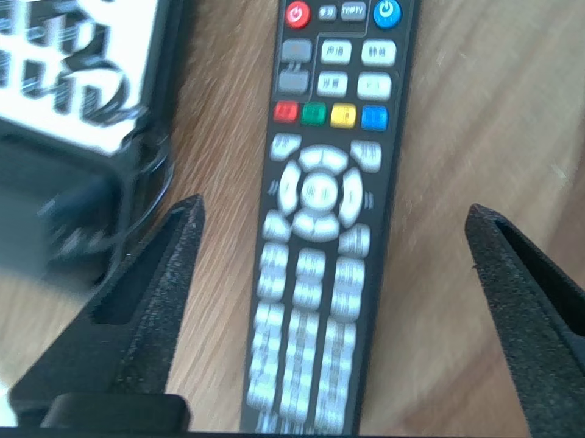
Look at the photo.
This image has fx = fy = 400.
In the real scene, the point at (234, 143) and the point at (248, 146) are separated by 7 mm, point to point.
In this image, the depth of the point at (248, 146) is roughly 184 mm.
The distance from the camera to the point at (131, 36) is 155 mm.
